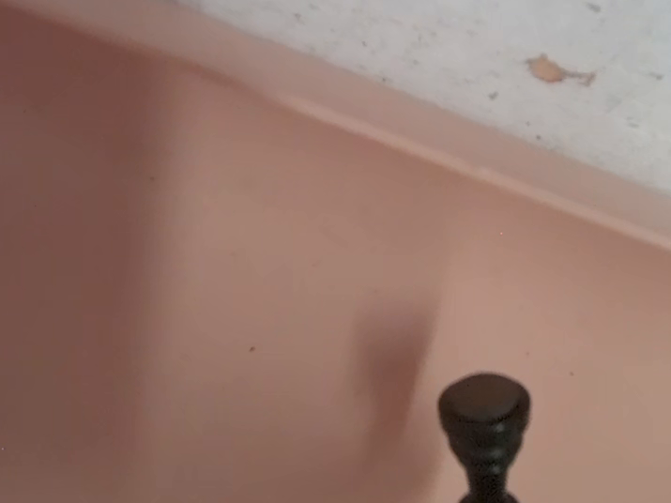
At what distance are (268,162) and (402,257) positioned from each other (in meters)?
0.026

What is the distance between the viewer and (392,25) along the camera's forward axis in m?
0.096

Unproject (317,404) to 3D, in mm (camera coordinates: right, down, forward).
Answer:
(-2, 27, 125)

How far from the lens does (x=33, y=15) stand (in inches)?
4.22

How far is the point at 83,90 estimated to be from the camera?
0.362 feet

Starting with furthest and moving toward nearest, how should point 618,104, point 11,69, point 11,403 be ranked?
point 11,403
point 11,69
point 618,104

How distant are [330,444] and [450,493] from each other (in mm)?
26

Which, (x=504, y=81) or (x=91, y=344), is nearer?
(x=504, y=81)

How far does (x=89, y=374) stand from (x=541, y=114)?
9.6cm

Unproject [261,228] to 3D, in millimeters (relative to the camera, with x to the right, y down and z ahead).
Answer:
(-11, -4, 113)

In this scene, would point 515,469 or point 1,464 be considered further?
point 1,464

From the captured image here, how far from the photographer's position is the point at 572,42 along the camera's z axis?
90 mm

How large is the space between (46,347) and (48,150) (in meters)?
0.037

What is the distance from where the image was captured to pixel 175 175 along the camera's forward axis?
11.2 cm

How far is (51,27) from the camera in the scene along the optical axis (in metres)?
0.107

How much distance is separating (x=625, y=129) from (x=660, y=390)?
1.85 inches

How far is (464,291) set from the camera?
0.108 metres

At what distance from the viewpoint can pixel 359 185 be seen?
0.105m

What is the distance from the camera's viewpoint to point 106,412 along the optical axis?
0.137 metres

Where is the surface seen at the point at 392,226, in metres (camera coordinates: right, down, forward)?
(0.010, -0.004, 0.107)

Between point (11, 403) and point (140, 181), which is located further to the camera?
point (11, 403)

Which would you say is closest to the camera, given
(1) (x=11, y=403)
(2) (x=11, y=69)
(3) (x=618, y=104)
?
(3) (x=618, y=104)

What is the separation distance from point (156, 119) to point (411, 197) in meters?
0.042
